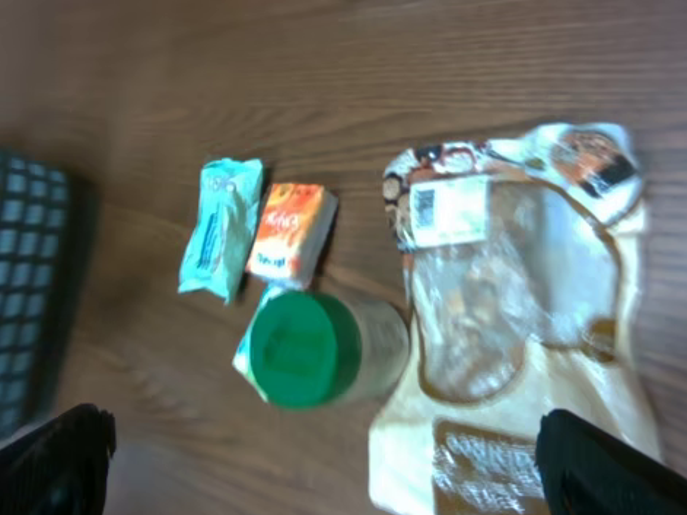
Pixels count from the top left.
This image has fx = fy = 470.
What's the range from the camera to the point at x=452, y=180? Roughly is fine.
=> 0.28m, roughly.
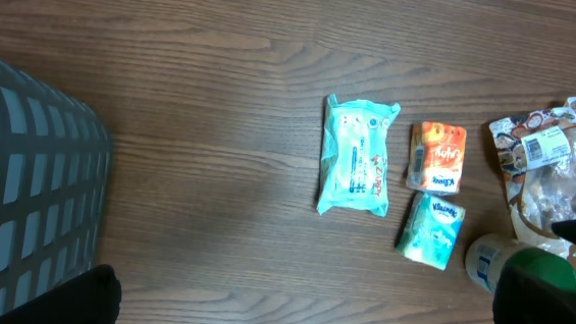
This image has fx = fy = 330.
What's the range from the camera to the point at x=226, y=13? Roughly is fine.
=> 0.36m, roughly.
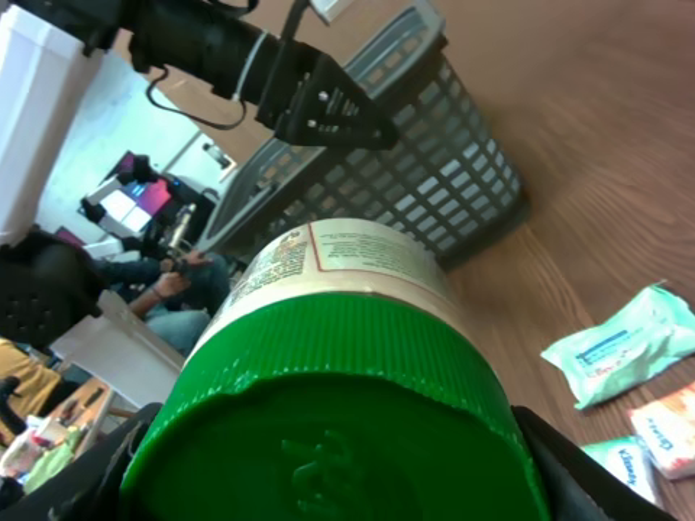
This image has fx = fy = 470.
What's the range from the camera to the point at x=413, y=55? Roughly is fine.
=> 0.49m, roughly.
